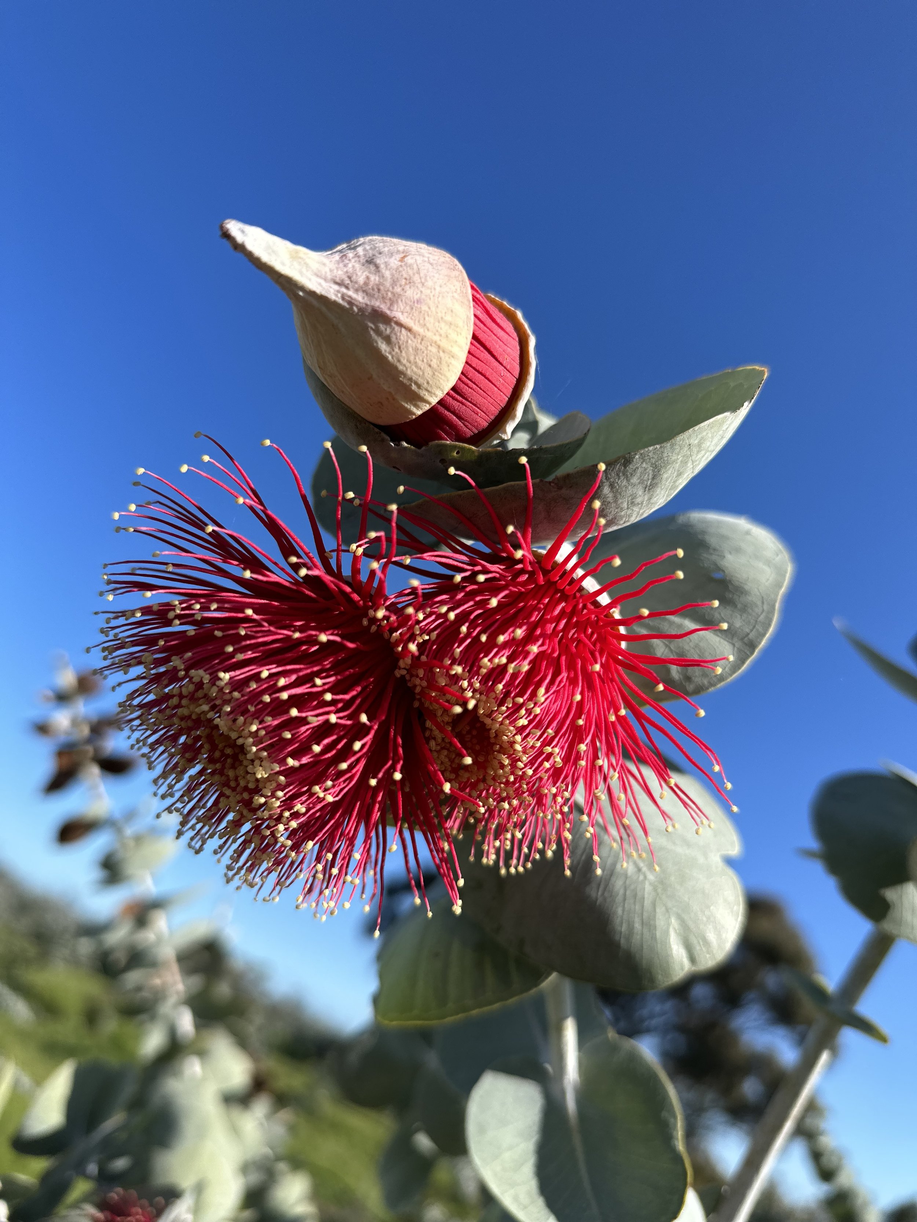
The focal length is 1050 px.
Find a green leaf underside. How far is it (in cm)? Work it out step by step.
Pixel: (625, 477)
Edge pixels: (328, 528), (742, 418)
Span in pixels = √((742 - 328)² + (528 - 418)²) = 428 px
Physical span ≈ 5.0 cm
Depth = focal length × physical span / span in pixels = 1050 × 5.0 / 428 = 12.3 cm
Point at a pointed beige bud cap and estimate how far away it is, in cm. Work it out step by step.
Pixel: (372, 316)
Edge pixels: (225, 221), (457, 375)
Span in pixels = √((457 - 225)² + (375 - 221)²) = 278 px
Physical span ≈ 3.2 cm
Depth = focal length × physical span / span in pixels = 1050 × 3.2 / 278 = 12.1 cm
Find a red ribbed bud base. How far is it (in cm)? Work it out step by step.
Pixel: (472, 384)
Edge pixels: (422, 445), (510, 323)
Span in pixels = √((510 - 422)² + (445 - 323)²) = 150 px
Physical span ≈ 1.9 cm
Depth = focal length × physical span / span in pixels = 1050 × 1.9 / 150 = 13.3 cm
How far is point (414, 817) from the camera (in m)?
0.139
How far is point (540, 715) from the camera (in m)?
0.133
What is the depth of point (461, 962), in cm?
14.2
